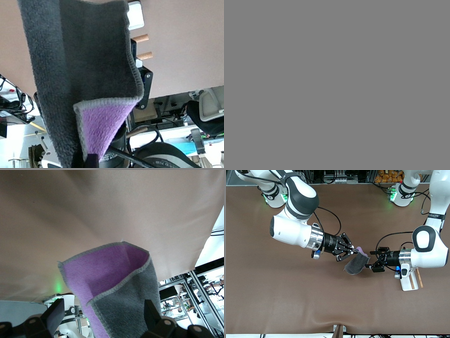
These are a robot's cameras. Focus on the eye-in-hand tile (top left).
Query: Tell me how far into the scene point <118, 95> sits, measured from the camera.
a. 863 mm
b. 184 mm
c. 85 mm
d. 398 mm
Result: b
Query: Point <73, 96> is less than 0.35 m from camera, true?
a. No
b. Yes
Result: b
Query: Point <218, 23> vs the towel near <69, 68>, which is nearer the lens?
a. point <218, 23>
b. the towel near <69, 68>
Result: b
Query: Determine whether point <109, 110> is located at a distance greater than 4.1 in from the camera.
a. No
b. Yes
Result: b
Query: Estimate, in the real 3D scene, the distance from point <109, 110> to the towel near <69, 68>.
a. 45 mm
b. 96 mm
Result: a
